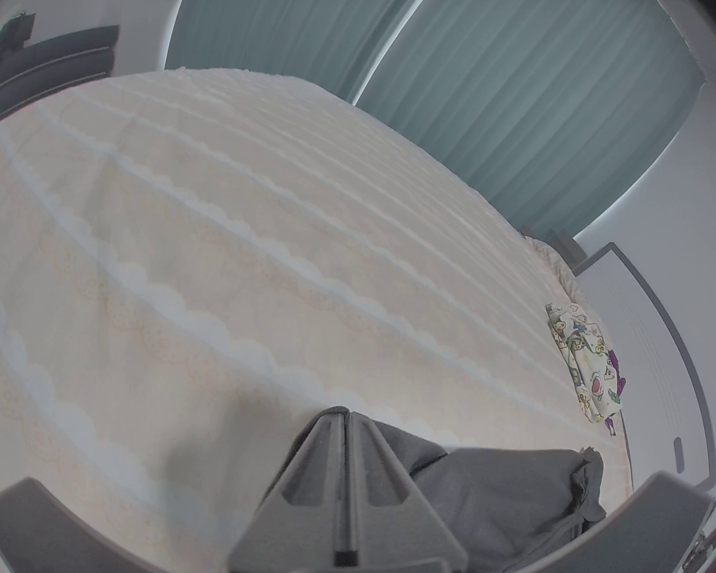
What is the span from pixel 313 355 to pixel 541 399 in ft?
1.086

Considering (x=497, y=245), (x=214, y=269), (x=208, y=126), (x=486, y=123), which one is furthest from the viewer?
(x=486, y=123)

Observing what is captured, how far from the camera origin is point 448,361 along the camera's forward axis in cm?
19.0

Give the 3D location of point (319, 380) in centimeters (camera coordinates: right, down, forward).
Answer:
(-2.2, 5.3, 12.3)

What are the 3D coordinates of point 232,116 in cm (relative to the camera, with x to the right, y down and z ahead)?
(-18.6, -26.3, 27.1)

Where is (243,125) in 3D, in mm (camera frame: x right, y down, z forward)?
(-160, -236, 267)

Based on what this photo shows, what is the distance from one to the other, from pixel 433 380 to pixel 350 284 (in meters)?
0.101

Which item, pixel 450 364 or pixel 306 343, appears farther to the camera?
pixel 450 364

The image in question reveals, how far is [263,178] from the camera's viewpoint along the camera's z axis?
0.688ft

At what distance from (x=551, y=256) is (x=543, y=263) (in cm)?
14.1

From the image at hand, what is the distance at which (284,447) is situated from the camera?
0.091 meters

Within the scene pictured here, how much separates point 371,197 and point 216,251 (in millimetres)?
226

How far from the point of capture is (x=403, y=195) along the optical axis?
0.382m

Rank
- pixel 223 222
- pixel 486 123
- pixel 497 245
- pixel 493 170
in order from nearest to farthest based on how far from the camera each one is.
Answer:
pixel 223 222
pixel 497 245
pixel 486 123
pixel 493 170

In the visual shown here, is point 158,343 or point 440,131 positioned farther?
point 440,131

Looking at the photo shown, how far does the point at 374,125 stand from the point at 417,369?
36.01 inches

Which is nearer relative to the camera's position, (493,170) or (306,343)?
(306,343)

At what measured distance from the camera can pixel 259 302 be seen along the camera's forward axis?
13.1cm

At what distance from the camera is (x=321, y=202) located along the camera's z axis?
23.5cm

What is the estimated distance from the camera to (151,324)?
3.48 inches

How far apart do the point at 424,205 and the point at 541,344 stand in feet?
1.134

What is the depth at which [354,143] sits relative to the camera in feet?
1.473

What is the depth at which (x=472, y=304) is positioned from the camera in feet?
0.910
